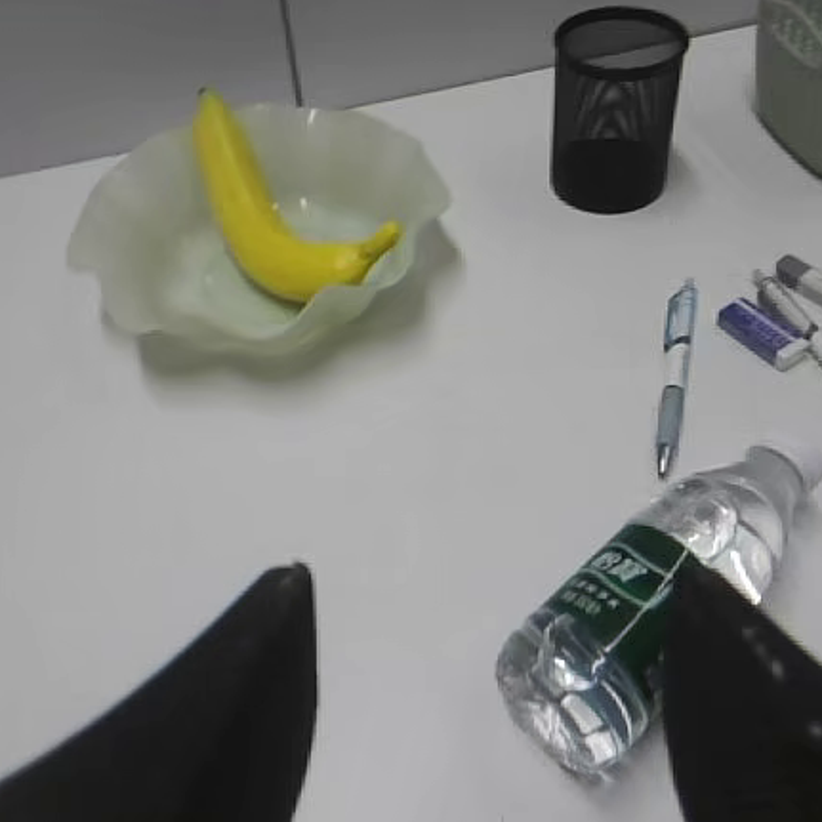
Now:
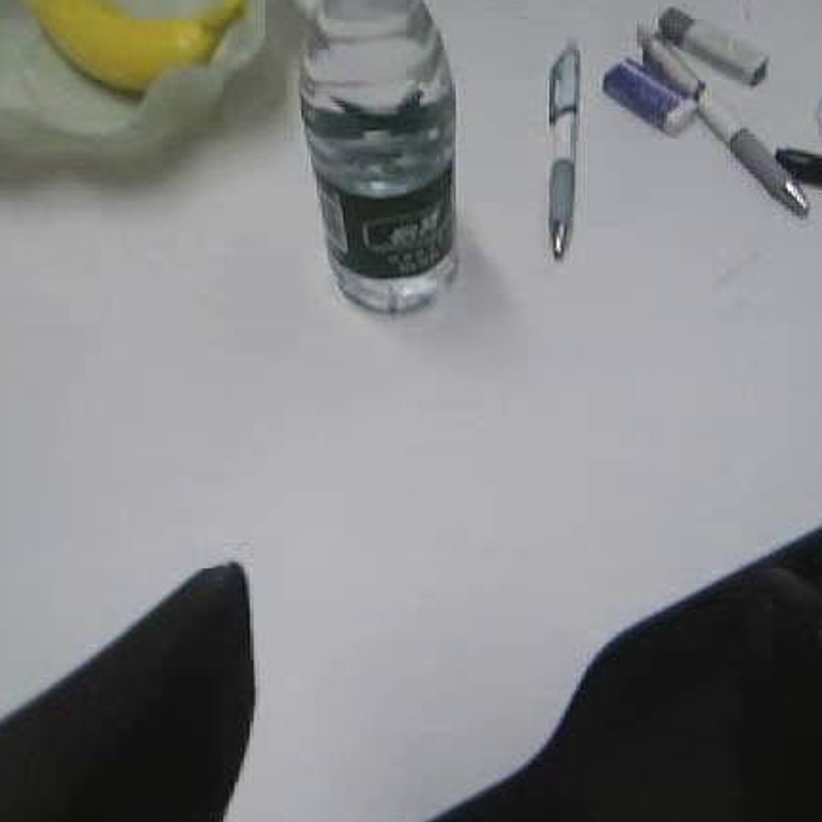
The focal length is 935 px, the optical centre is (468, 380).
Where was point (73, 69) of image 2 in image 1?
[247, 280]
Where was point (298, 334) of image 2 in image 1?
[409, 528]
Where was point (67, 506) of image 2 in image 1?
hidden
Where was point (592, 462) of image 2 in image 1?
hidden
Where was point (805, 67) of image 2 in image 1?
out of view
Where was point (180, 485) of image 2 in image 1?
hidden
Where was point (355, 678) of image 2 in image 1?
out of view
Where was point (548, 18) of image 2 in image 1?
[669, 257]
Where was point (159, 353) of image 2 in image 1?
[282, 535]
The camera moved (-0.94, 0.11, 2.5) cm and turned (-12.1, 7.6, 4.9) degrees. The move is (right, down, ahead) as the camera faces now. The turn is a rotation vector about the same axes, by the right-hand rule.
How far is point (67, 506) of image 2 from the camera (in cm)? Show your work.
Same point in image 1: hidden, so can't triangulate
Estimated depth ≈ 36.6 cm
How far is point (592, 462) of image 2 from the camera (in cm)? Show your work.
Same point in image 1: hidden, so can't triangulate
Estimated depth ≈ 37.8 cm
